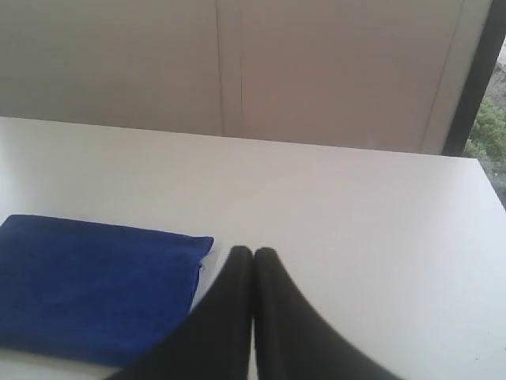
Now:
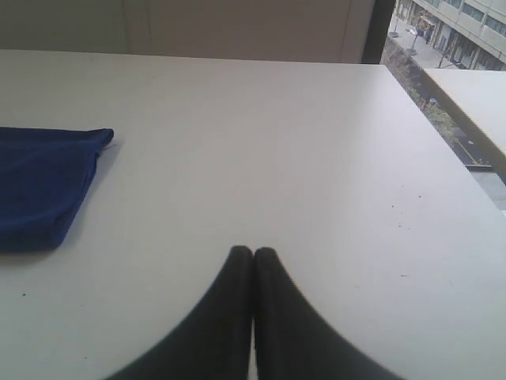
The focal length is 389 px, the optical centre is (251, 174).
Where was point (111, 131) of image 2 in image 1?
[212, 239]
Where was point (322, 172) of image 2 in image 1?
[408, 305]
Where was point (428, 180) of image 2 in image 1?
out of view
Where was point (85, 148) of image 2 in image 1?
[191, 259]
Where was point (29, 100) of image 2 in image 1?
[144, 192]
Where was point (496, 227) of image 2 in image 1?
out of view
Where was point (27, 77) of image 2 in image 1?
[142, 163]
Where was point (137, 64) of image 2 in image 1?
[234, 150]
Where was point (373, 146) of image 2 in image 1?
[462, 275]
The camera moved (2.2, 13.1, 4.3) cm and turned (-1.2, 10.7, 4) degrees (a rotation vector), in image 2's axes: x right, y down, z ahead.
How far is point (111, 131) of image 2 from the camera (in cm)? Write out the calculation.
Same point in image 1: (212, 239)
Lens distortion: small
Corrected for the turn = (212, 239) rotated by (1.2, -10.7, -4) degrees = (141, 238)
Disparity in y = 238 - 131 = 107 px
Pixels from centre = 238 - 174 = 64 px
Depth = (focal length × move down - pixels from centre × move ahead) / disparity = (389 × 13.1 - 64 × 4.3) / 107 = (5095.9 - 275.2) / 107 = 4820.7 / 107 = 45.1 cm
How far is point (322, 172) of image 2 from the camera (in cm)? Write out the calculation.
Same point in image 1: (408, 305)
Lens distortion: small
Corrected for the turn = (408, 305) rotated by (1.2, -10.7, -4) degrees = (336, 281)
Disparity in y = 281 - 172 = 109 px
Pixels from centre = 281 - 174 = 107 px
Depth = (focal length × move down - pixels from centre × move ahead) / disparity = (389 × 13.1 - 107 × 4.3) / 109 = (5095.9 - 460.1) / 109 = 4635.8 / 109 = 42.5 cm
